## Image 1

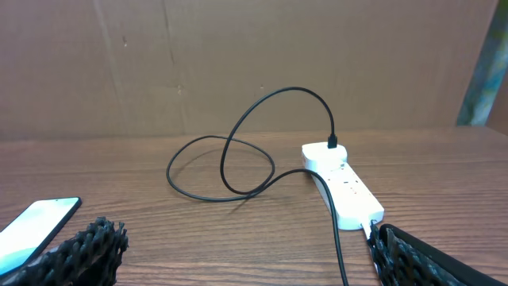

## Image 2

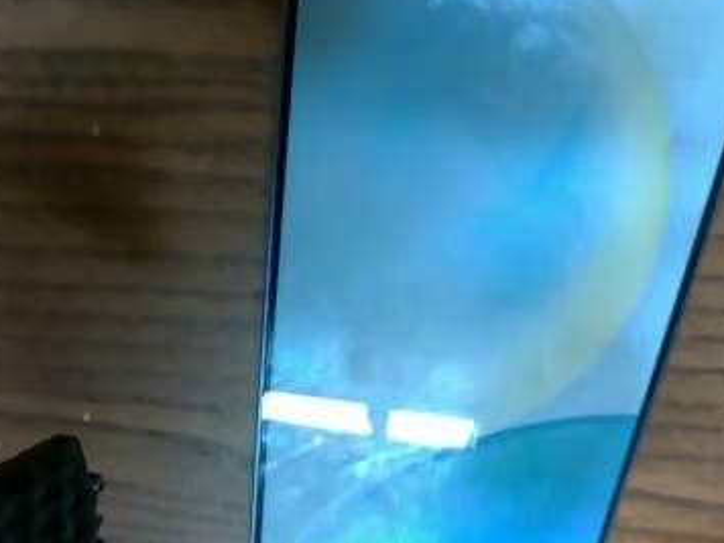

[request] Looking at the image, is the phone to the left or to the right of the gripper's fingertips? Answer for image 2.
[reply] right
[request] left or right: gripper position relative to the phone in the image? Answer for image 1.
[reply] right
